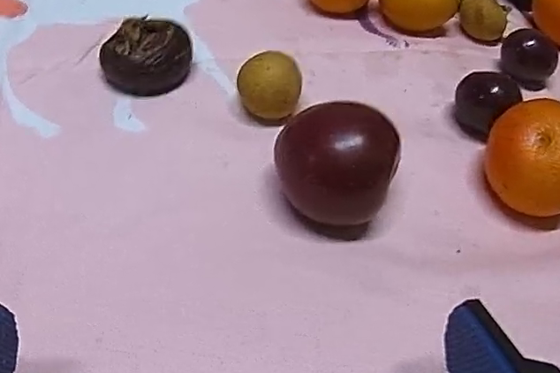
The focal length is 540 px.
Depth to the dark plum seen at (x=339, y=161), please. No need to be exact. 16 centimetres
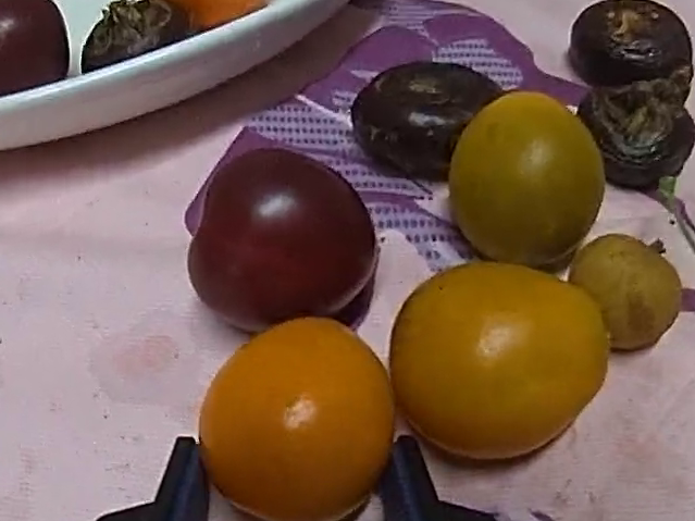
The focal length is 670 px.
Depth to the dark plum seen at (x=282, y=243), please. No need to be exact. 13 centimetres
